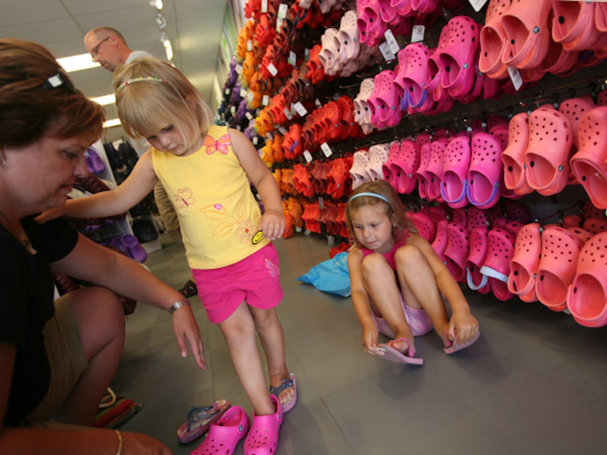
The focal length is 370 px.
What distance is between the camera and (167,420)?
1.53 meters

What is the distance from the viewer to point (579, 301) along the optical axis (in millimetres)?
1202

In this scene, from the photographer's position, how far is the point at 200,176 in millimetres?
1328

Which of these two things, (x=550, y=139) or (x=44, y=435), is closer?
(x=44, y=435)

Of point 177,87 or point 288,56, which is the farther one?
point 288,56

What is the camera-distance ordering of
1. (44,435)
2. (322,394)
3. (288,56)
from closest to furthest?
(44,435)
(322,394)
(288,56)

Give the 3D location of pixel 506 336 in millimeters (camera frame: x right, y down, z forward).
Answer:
(831, 445, 1477)

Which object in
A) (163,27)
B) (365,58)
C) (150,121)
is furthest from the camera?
(163,27)

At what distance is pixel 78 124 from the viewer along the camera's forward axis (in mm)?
886

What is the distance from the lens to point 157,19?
5.36 meters

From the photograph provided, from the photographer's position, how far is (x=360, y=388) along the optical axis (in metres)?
1.39

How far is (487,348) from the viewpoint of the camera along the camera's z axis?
144 cm

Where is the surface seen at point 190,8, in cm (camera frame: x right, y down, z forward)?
(-180, -352, 593)

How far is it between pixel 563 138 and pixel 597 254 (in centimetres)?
40

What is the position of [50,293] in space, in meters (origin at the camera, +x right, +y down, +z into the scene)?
(-0.68, 0.18, 1.01)

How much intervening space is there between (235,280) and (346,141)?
7.53ft

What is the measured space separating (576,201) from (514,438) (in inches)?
42.7

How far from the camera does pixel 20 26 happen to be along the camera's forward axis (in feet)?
16.2

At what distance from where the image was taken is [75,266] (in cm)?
123

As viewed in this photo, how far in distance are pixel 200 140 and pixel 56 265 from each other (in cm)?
62

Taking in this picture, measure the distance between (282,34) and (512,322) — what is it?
289 cm

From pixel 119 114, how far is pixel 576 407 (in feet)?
5.54

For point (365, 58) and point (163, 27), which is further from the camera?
point (163, 27)
